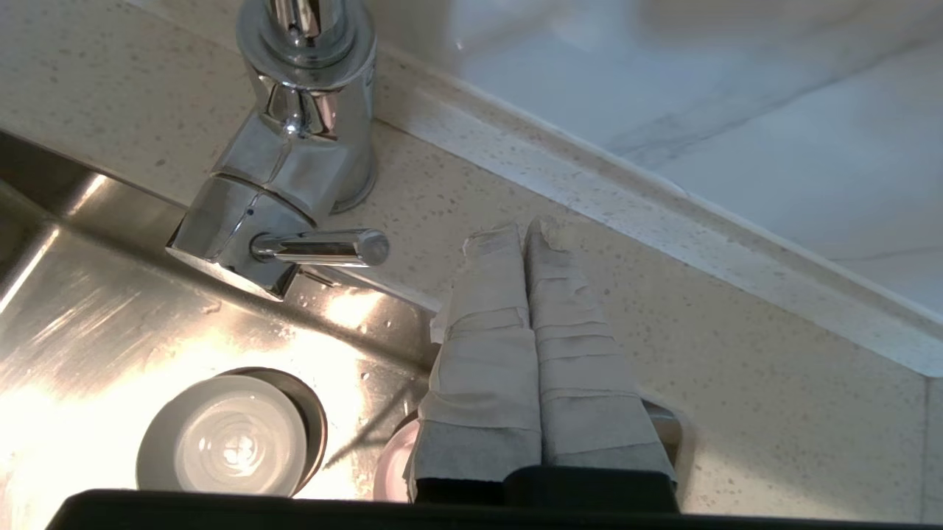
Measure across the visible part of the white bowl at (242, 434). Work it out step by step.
Physical size: about 13.3 cm
Edge pixels: (147, 430), (305, 437)
Size in pixels = sqrt((305 - 147)^2 + (437 - 430)^2) = 158 px
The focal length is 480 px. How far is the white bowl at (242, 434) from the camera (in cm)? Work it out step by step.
Depth = focal length * physical size / size in pixels = 480 * 13.3 / 158 = 40.4 cm
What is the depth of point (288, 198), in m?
0.189
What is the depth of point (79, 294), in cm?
42.2
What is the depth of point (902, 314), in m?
0.280
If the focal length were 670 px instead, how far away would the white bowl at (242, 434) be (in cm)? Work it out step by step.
Depth = focal length * physical size / size in pixels = 670 * 13.3 / 158 = 56.4 cm
